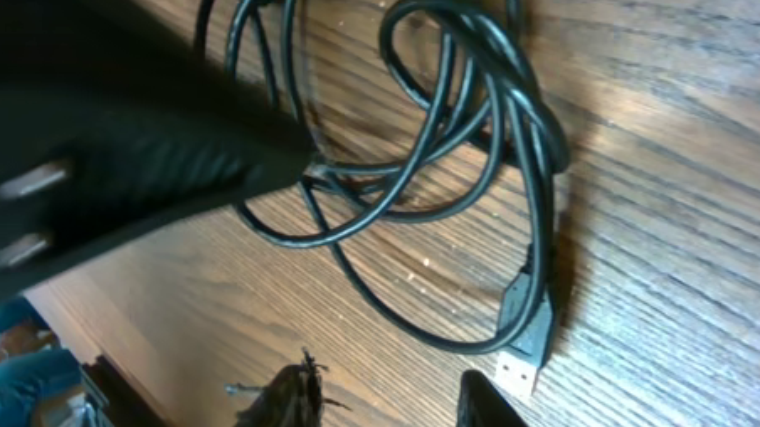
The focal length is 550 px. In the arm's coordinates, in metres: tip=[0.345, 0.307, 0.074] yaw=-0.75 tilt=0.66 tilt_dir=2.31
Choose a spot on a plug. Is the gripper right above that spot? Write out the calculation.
Plug: pixel (523, 357)
Where the gripper would land: (553, 251)
Offset right in the image ≈ -0.005 m
Offset up in the image ≈ -0.039 m
Image right, in the arm's axes = (cos(yaw), sin(yaw)) = (cos(-0.75), sin(-0.75)) = (0.732, -0.682)
Image up, in the arm's axes = (-sin(yaw), cos(yaw)) = (0.682, 0.732)
Move = offset right × image right + offset up × image up = -0.005 × (0.732, -0.682) + (-0.039) × (0.682, 0.732) = (-0.030, -0.025) m
Target = tip + move = (0.345, 0.307) + (-0.030, -0.025) = (0.315, 0.282) m
Distance to move = √((-0.030)² + (-0.025)²) = 0.039 m
Lined up (within 0.02 m)? 0.039 ≥ 0.02, so no
